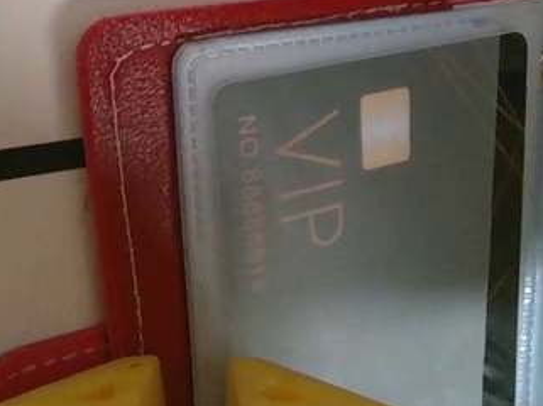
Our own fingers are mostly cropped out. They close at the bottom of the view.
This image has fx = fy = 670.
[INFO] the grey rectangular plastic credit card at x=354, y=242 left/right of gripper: right
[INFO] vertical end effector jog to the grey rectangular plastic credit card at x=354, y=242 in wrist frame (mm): 16 up
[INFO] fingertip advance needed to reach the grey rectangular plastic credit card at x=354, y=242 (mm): 13
